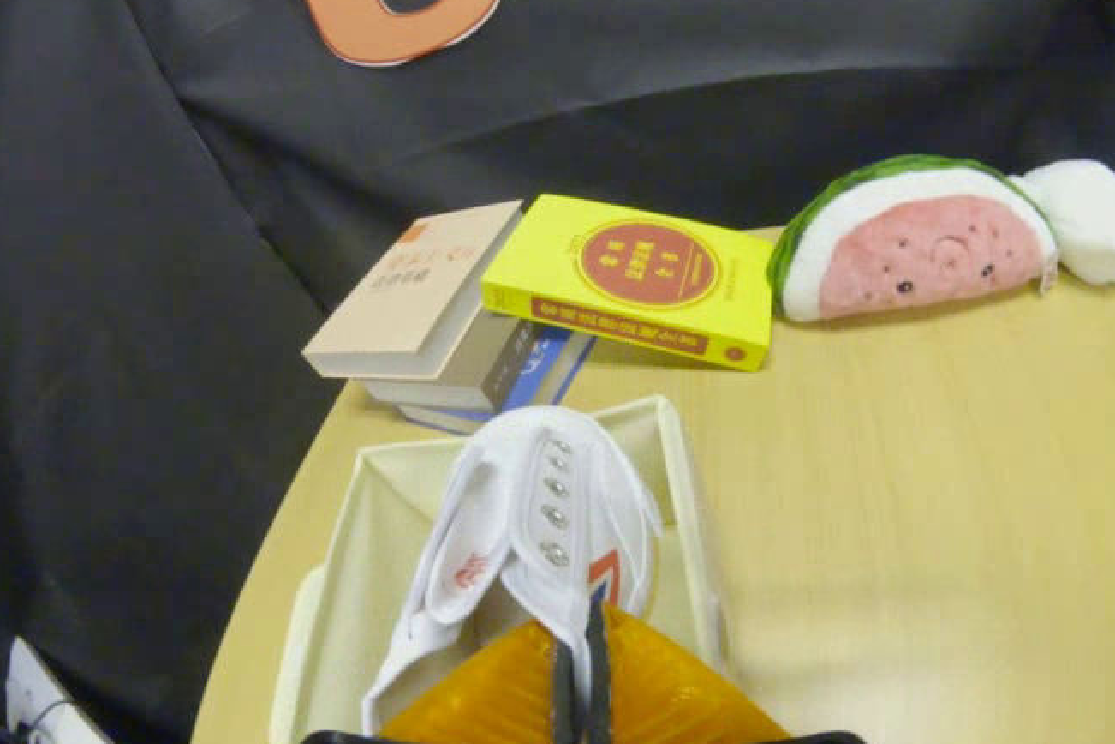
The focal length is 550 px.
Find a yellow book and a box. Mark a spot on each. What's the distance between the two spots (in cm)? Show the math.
Yellow book: at (648, 278), depth ≈ 48.5 cm
Box: at (351, 592), depth ≈ 25.6 cm
Gap in the image plane ≈ 29.2 cm
Depth gap = 48.5 - 25.6 = 22.9 cm
Straight-line distance = sqrt(gap in the image plane^2 + depth gap^2) = sqrt(29.2^2 + 22.9^2) = 37.1 cm
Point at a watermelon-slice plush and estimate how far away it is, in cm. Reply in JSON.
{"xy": [922, 232], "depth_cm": 40.6}
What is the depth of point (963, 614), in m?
0.256
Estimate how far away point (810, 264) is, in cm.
45.3
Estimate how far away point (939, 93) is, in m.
0.548
